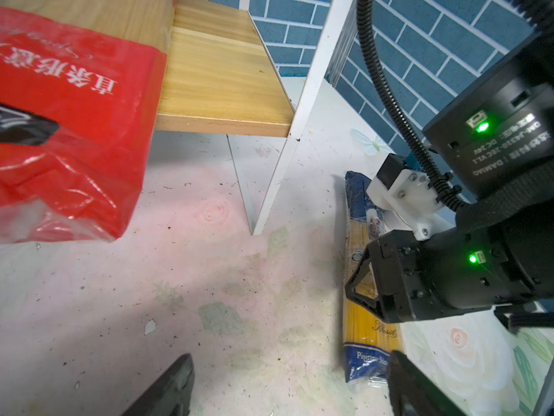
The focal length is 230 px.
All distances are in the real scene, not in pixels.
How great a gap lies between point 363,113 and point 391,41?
0.15 metres

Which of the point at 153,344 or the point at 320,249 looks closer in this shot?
the point at 153,344

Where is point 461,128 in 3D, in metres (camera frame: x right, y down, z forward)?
(0.084, -0.034, 0.103)

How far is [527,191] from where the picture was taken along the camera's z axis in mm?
93

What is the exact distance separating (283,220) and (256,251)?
0.204ft

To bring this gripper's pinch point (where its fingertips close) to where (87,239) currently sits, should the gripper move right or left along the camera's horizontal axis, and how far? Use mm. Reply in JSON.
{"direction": "left", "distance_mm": 76}

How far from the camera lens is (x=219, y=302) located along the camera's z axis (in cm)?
25.1

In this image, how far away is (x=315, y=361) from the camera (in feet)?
0.78

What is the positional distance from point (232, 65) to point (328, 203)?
228 millimetres

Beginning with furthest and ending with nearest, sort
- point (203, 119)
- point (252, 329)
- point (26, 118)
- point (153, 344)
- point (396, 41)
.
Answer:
point (396, 41), point (252, 329), point (153, 344), point (203, 119), point (26, 118)

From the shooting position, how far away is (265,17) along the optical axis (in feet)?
1.64

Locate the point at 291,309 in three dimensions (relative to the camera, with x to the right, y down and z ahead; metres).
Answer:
(0.018, 0.110, 0.264)

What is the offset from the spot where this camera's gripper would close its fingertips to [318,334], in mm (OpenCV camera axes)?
(41, 79, 163)

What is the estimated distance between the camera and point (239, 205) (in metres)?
0.33

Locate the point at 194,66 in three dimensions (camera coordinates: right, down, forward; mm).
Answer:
(-63, -102, 192)

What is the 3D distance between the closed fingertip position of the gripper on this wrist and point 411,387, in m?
0.04

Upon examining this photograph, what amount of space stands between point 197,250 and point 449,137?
25.7 centimetres

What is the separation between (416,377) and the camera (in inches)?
2.74

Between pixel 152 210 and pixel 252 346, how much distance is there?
19.1 cm

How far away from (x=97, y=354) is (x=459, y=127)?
0.988 feet

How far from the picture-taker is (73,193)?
86 mm

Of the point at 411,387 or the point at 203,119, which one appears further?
the point at 203,119

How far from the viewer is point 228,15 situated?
0.27 m

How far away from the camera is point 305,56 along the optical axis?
2.014 ft

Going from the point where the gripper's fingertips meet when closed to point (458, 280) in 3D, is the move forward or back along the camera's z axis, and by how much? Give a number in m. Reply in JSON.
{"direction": "forward", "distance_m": 0.050}

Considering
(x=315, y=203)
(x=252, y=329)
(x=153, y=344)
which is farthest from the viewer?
(x=315, y=203)

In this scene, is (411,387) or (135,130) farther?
(135,130)
